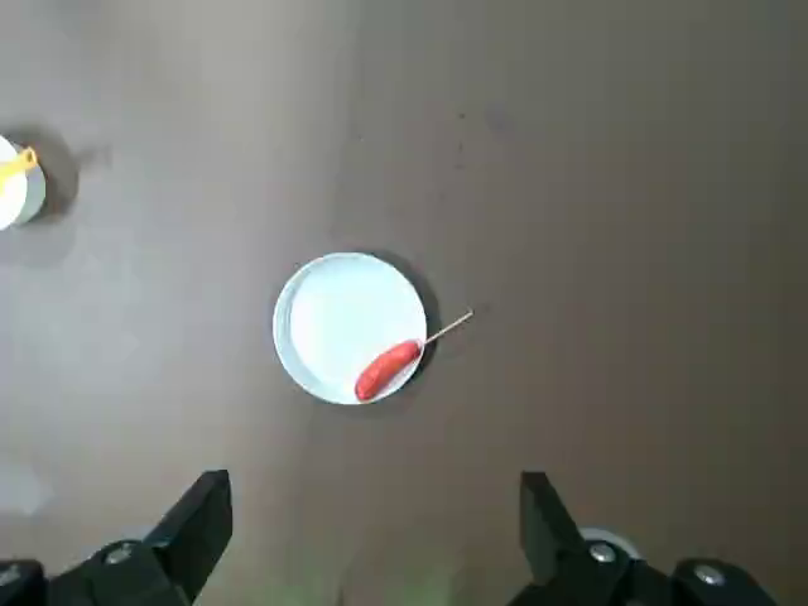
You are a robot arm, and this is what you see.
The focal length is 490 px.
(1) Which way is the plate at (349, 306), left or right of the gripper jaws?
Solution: left
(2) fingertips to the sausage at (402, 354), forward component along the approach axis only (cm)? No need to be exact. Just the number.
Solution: 41
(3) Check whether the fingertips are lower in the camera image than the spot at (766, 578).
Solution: no
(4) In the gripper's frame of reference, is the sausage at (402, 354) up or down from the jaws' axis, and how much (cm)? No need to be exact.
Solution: down by 5
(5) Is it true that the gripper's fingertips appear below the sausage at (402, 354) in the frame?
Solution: yes
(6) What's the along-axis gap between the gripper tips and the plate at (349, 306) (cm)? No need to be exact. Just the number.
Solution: 44
